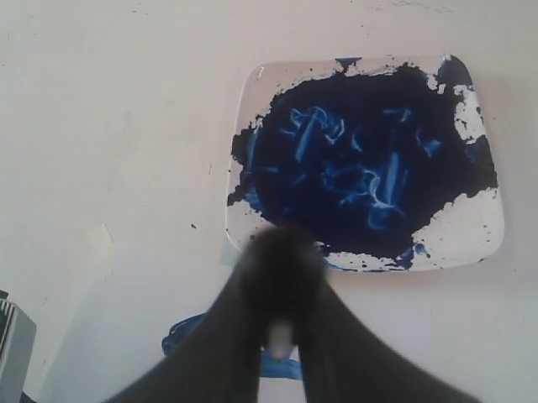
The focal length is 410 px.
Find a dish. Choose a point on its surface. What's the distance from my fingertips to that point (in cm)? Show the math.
Where the fingertips would meet: at (273, 299), depth: about 12.0 cm
Dish: at (483, 239), depth: about 34.0 cm
Forward = object depth - fingertip depth = 34.0 - 12.0 = 22.0 cm
Right of the fingertips: about 17.4 cm
Down from the fingertips: about 1.2 cm
Straight-line distance = sqrt(forward^2 + right^2 + down^2) = sqrt(22.0^2 + 17.4^2 + 1.2^2) = 28.1 cm
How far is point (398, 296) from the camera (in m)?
0.346
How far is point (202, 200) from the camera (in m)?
0.417
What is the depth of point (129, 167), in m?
0.450
